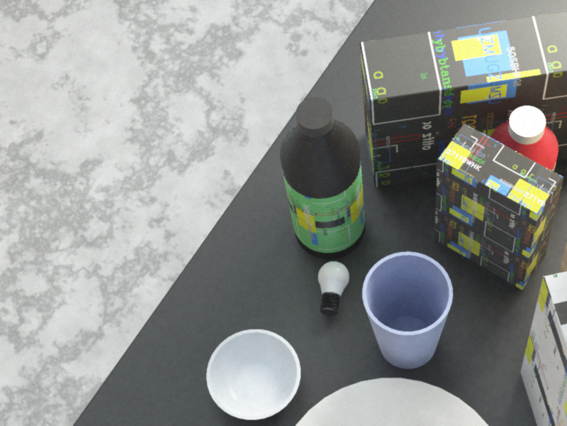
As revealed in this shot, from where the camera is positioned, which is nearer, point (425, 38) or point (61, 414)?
point (425, 38)

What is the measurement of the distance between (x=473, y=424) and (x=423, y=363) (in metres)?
0.076

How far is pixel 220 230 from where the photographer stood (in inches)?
46.73

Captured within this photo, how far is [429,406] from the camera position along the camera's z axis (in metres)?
1.074

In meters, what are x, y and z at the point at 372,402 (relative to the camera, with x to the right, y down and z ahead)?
(0.078, 0.166, 1.081)

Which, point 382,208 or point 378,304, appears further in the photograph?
point 382,208

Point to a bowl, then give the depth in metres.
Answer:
(253,374), 1.115 metres

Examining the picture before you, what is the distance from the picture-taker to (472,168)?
3.332 ft

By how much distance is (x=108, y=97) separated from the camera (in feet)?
7.463

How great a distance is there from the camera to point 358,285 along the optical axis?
1.148 metres

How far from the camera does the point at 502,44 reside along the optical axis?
1.062 metres

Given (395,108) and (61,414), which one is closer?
(395,108)

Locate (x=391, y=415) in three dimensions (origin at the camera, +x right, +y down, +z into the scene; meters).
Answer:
(0.095, 0.177, 1.081)

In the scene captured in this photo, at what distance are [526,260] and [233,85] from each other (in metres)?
1.256

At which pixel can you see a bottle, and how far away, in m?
(323, 182), 1.029 m

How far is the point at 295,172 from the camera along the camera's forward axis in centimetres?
103.2

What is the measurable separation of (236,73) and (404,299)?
1.236 m

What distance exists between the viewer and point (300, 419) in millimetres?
1072

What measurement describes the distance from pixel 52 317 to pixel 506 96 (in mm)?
1208
